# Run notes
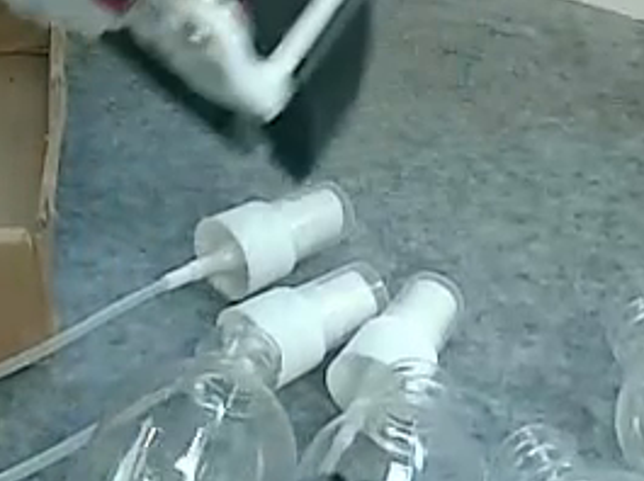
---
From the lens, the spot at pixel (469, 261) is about 0.312 m away.
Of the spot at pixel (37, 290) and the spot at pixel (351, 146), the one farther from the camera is the spot at pixel (351, 146).
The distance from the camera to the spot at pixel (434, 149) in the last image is 0.354 m.
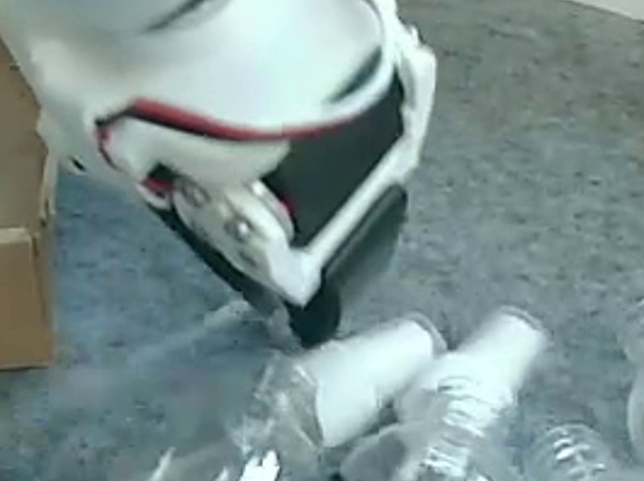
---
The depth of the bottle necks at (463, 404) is 0.254 m.
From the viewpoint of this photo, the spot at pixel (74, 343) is 0.275 m away.
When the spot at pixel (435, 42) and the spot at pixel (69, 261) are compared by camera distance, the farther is the spot at pixel (435, 42).
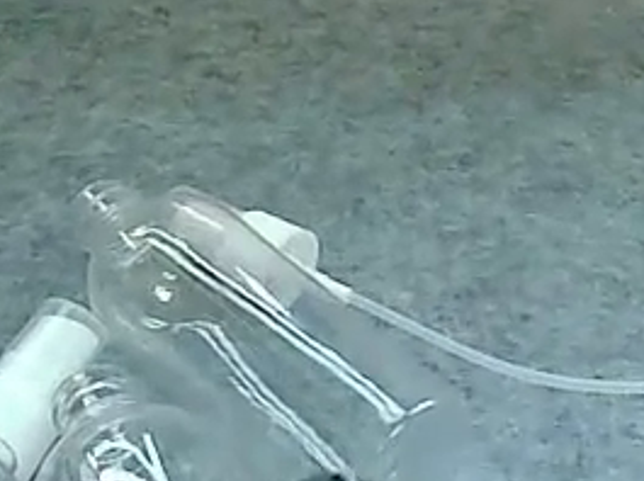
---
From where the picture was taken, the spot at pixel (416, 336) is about 0.283 m away.
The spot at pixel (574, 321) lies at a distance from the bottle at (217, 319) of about 0.096 m.
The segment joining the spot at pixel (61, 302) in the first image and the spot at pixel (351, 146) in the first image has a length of 0.109 m.
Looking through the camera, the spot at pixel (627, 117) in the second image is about 0.379 m away.
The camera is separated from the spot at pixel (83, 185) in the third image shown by 0.322 m.
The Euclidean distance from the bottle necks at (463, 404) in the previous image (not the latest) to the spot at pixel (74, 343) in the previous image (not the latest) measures 0.097 m.
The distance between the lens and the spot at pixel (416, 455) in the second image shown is 0.237 m.
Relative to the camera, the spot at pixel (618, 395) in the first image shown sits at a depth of 0.275 m.
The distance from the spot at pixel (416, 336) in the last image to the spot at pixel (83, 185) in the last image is 0.108 m.
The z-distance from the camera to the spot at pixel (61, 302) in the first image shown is 0.286 m.
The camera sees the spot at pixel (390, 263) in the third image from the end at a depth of 0.308 m.
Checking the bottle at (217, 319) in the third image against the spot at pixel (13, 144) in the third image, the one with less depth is the bottle at (217, 319) in the third image.
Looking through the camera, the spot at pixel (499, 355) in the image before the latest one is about 0.275 m away.
